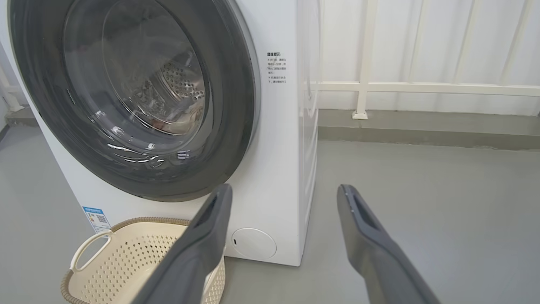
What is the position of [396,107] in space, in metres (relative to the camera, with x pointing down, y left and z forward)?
(-0.219, -0.628, 1.289)

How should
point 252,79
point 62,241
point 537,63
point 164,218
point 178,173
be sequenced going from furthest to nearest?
point 537,63
point 62,241
point 164,218
point 178,173
point 252,79

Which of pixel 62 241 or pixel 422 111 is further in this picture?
pixel 422 111

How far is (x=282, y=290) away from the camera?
0.56 m

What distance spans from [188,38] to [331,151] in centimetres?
85.9

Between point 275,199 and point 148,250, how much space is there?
1.158 feet

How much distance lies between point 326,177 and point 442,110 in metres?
0.75

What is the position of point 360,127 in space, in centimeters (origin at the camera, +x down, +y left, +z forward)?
(-10.9, -41.1, 118.7)

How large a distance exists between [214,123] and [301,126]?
147 mm

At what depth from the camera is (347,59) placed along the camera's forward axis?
1.18 meters

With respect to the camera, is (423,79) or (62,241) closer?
(62,241)

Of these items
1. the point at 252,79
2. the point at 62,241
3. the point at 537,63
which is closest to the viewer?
the point at 252,79

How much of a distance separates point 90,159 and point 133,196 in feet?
0.40

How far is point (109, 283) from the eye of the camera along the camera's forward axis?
565 millimetres

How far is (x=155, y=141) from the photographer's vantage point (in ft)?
1.81

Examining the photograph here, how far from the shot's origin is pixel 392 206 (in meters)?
0.79

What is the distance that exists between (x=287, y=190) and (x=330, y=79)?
2.899ft

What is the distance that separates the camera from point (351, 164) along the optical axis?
1031mm

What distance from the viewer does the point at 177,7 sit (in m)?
0.36

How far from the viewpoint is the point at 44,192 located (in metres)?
0.98

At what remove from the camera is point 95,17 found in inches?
17.85

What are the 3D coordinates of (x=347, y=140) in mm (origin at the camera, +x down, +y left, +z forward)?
(-52, -365, 1224)

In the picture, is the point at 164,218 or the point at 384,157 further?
the point at 384,157
